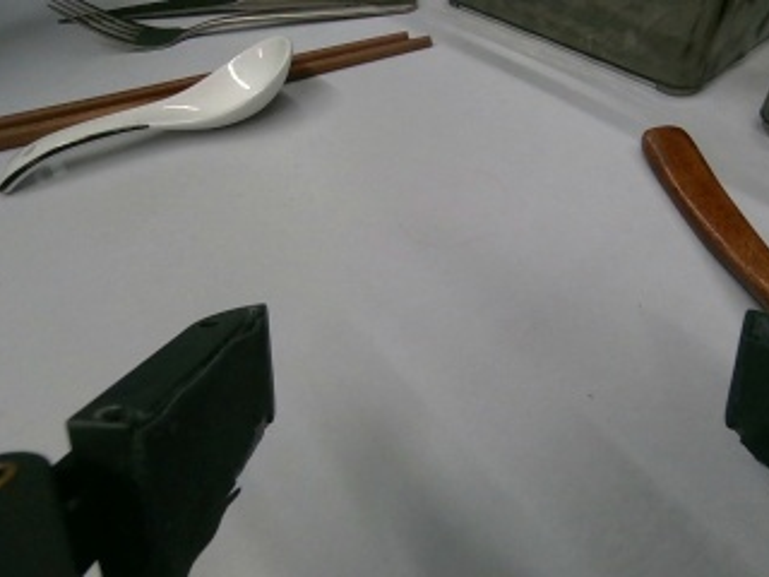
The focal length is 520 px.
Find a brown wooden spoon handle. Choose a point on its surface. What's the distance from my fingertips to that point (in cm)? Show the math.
Where the fingertips would meet: at (487, 319), depth: about 11.2 cm
Brown wooden spoon handle: at (717, 222), depth: about 15.5 cm
Ahead = object depth - fingertip depth = 15.5 - 11.2 = 4.3 cm
Right of the fingertips: about 7.2 cm
Down from the fingertips: about -2.6 cm
Distance = sqrt(ahead^2 + right^2 + down^2) = sqrt(4.3^2 + 7.2^2 + (-2.6)^2) = 8.8 cm
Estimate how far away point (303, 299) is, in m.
0.162
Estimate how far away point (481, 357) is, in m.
0.142
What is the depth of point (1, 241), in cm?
19.6
